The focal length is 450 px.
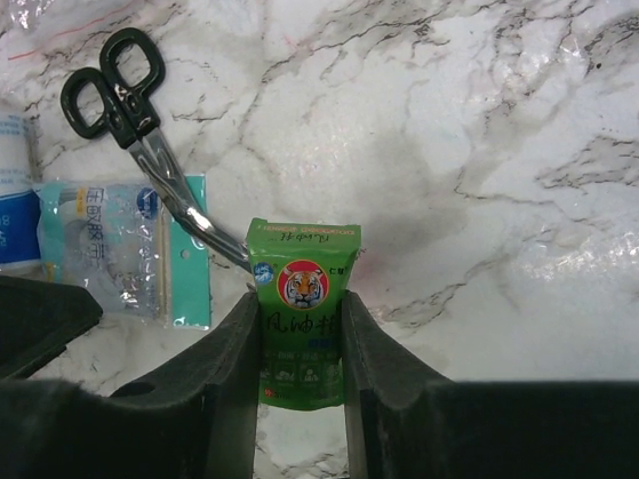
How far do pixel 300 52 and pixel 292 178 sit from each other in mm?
55

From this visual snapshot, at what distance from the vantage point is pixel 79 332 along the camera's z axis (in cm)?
15.3

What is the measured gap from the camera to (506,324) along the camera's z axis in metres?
0.189

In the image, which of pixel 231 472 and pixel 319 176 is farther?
pixel 319 176

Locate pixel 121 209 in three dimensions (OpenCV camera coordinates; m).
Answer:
(-0.100, -0.015, 0.227)

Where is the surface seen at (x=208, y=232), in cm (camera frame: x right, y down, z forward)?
(-5.4, -0.3, 22.1)

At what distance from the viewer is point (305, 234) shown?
0.135 meters

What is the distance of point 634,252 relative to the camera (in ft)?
0.562

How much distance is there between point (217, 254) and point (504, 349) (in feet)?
0.460

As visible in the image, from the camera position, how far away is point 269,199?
0.212 metres

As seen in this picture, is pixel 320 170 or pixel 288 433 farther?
pixel 288 433

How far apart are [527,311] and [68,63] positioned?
0.832ft

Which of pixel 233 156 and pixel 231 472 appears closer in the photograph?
pixel 231 472

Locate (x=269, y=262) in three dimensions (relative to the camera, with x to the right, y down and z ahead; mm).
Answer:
(-15, 7, 130)

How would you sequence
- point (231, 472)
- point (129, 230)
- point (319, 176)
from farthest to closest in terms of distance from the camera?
point (129, 230), point (319, 176), point (231, 472)

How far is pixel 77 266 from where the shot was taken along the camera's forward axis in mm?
230

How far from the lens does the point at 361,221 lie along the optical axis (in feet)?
0.659

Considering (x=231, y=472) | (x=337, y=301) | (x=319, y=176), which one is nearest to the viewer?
(x=231, y=472)

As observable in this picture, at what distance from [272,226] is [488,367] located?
0.392ft

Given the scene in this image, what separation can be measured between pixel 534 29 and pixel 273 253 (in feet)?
0.439

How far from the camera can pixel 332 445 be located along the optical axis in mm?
222

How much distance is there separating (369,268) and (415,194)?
38 millimetres

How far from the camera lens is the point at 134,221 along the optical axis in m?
0.227
